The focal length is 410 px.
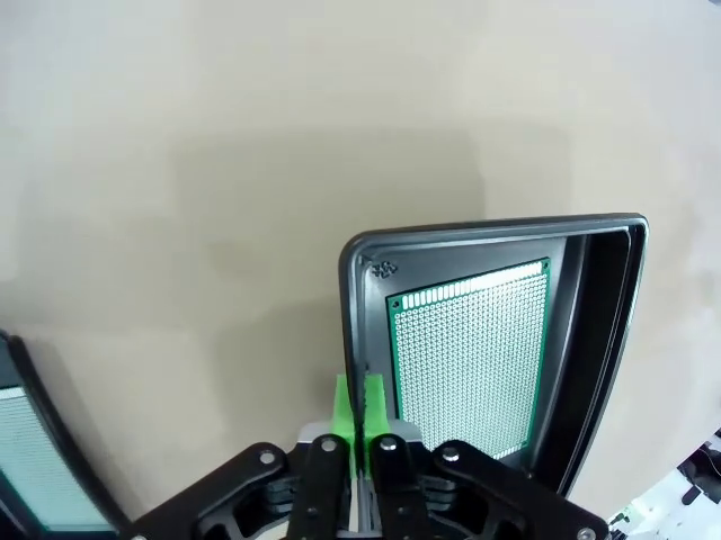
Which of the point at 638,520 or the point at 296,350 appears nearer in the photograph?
the point at 296,350

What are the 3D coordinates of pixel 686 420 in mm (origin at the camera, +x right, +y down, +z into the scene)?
(411, 183, 368)

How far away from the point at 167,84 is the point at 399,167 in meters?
0.114

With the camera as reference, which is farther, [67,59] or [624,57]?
[624,57]

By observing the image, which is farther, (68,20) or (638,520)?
(638,520)

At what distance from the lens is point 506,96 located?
191 millimetres

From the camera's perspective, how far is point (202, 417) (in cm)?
19.6

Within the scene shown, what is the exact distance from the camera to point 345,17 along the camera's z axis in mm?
160

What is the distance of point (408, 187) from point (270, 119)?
0.072 metres

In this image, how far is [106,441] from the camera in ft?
0.605

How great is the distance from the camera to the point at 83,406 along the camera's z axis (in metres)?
0.176

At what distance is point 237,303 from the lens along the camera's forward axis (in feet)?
0.606

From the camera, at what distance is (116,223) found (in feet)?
0.522

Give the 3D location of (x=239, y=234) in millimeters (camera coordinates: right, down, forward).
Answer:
(-55, -18, 176)

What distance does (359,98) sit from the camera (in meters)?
0.173

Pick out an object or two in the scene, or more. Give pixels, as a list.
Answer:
- carried tray [445, 250]

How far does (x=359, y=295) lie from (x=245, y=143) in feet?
0.316

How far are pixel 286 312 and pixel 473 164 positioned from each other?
119mm
